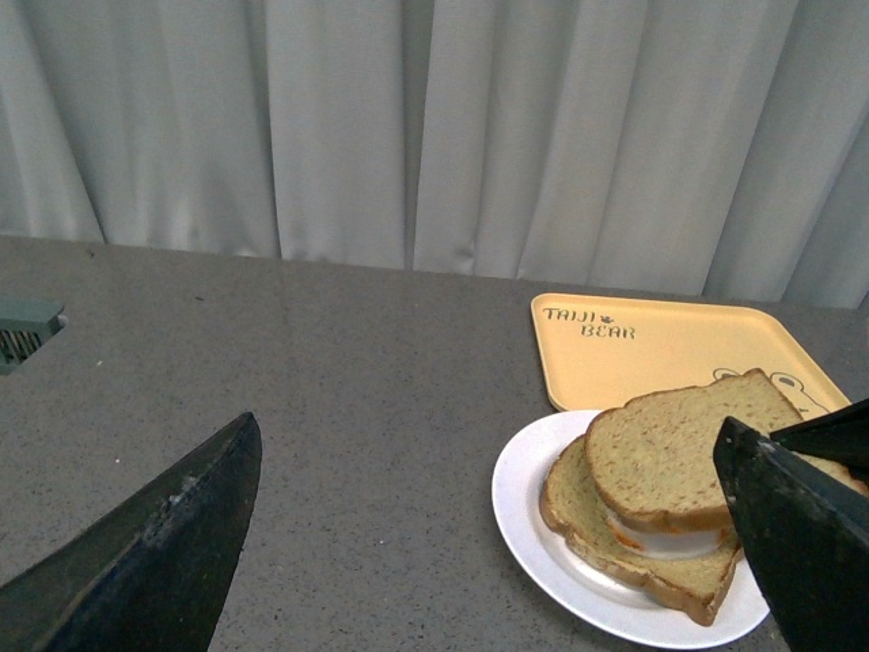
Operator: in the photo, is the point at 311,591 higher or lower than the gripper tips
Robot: lower
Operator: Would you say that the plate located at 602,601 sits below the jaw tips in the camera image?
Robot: yes
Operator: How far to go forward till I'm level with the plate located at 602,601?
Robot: 13.0 cm
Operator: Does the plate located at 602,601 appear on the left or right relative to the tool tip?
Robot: right
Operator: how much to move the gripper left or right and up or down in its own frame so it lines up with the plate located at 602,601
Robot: right 9.6 cm, down 24.8 cm
